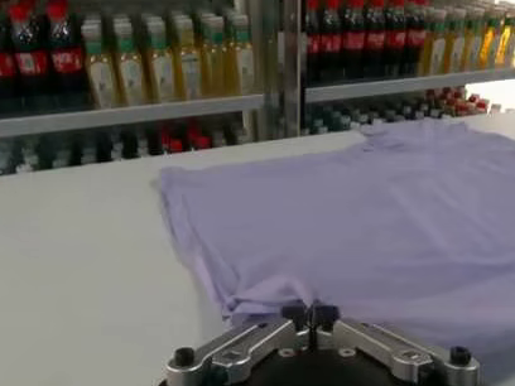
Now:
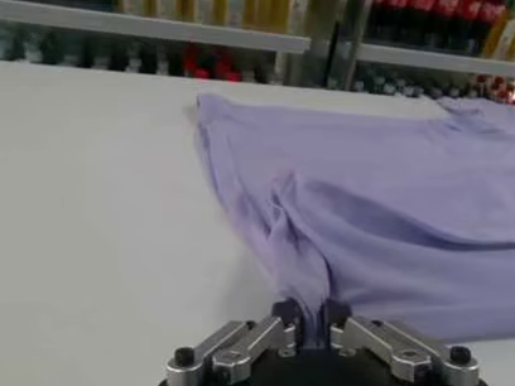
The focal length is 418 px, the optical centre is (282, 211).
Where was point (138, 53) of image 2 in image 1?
[119, 137]
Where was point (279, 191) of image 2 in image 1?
[218, 229]
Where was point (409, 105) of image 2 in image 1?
[334, 138]
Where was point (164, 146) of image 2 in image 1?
[135, 214]
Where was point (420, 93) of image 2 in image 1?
[375, 118]
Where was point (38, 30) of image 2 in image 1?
[32, 138]
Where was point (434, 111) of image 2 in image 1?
[354, 138]
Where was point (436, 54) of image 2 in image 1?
[378, 83]
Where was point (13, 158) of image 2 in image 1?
[28, 244]
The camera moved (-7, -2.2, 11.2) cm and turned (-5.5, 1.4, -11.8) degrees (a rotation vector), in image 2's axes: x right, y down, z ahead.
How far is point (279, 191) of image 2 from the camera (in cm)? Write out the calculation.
Match in image 1: (218, 229)
Lens distortion: small
Without the rotation = (218, 229) rotated by (5.5, -1.4, 11.8) degrees = (209, 174)
Parallax in x = 209 − 279 = -70 px
Pixels from centre = 209 − 282 = -73 px
Depth = (focal length × move right − pixels from centre × move ahead) / parallax = (418 × (-7) − (-73) × 11.2) / (-70) = (-2926 − (-817.6)) / (-70) = -2108.4 / (-70) = 30.1 cm
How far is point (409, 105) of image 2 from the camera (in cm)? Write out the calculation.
Match in image 1: (334, 138)
Lens distortion: small
Without the rotation = (334, 138) rotated by (5.5, -1.4, 11.8) degrees = (343, 108)
Parallax in x = 343 − 409 = -66 px
Pixels from centre = 343 − 282 = 61 px
Depth = (focal length × move right − pixels from centre × move ahead) / parallax = (418 × (-7) − 61 × 11.2) / (-66) = (-2926 − 683.2) / (-66) = -3609.2 / (-66) = 54.7 cm
